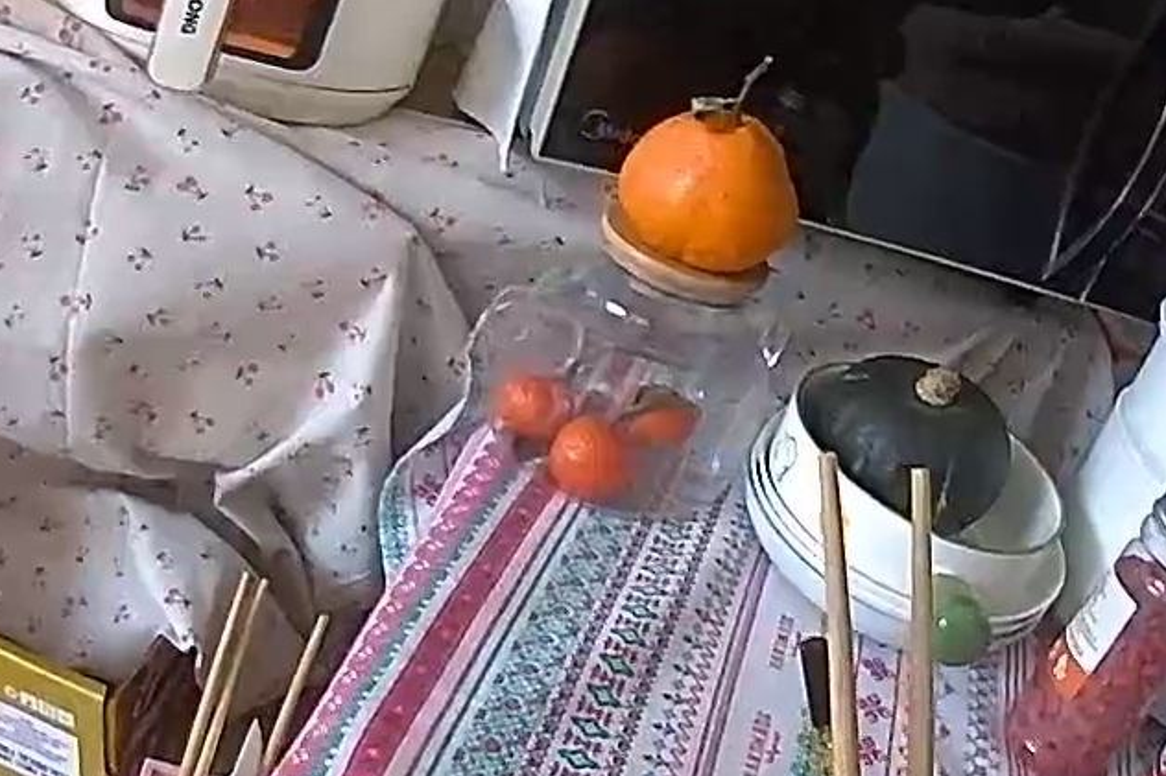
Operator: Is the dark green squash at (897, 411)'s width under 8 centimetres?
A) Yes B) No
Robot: B
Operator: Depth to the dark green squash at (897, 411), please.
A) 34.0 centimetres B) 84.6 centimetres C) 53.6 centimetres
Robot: C
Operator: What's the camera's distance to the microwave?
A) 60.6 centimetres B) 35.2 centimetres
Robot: A
